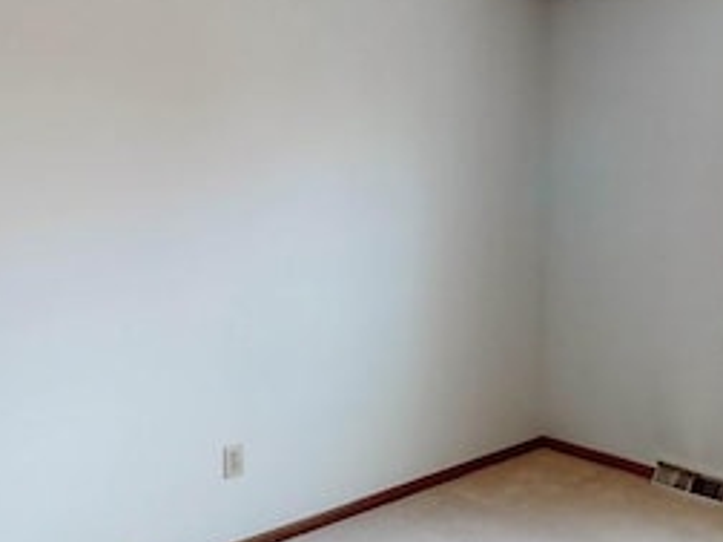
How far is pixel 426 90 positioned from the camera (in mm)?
3602

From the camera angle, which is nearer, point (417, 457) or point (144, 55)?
point (144, 55)

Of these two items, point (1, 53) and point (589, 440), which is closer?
point (1, 53)

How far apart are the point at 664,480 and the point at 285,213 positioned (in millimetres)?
1915

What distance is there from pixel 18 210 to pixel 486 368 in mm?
2026

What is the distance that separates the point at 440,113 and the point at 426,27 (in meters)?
0.36

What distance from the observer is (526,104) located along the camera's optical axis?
3946 mm

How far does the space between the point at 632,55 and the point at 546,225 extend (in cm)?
93

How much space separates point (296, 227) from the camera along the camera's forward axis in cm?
329

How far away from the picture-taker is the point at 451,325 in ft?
12.4

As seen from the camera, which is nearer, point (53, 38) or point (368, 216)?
point (53, 38)

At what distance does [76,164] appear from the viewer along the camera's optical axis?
9.27ft

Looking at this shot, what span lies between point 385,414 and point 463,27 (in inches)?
66.8

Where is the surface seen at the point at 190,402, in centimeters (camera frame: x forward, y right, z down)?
(309, -53, 44)

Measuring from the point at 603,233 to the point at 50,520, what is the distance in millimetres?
2359

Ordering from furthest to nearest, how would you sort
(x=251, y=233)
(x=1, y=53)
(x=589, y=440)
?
(x=589, y=440) → (x=251, y=233) → (x=1, y=53)

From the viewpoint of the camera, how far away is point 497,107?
12.6ft

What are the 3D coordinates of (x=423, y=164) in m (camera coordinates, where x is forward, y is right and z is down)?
(3.62, 0.28, -0.45)

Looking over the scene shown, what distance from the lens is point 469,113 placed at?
12.3 feet

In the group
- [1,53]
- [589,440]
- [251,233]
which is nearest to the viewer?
[1,53]

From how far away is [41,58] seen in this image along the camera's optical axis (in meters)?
2.75

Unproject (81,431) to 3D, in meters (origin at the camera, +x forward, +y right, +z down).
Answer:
(2.90, -0.81, 0.49)

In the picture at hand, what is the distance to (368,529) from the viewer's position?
3326 millimetres
